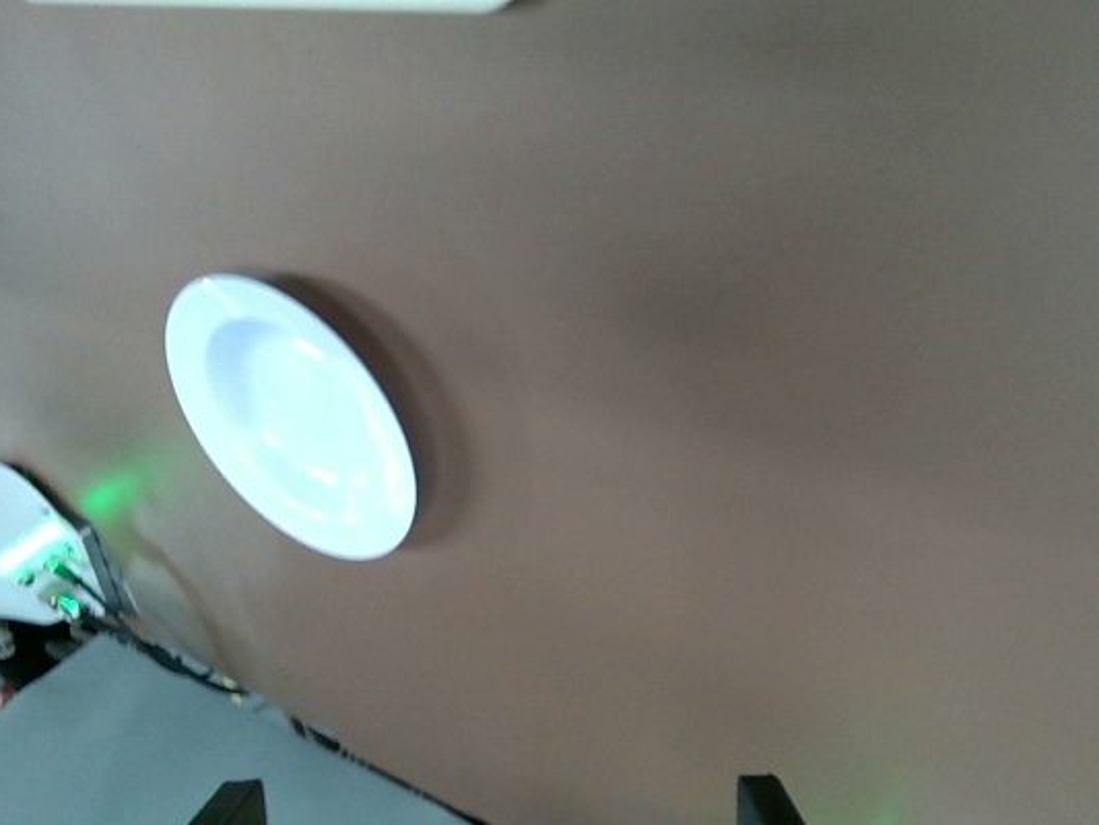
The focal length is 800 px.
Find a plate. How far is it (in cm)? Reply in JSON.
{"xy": [289, 413], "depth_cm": 58.2}
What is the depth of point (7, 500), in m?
0.911
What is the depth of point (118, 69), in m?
0.484
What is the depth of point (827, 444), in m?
0.386
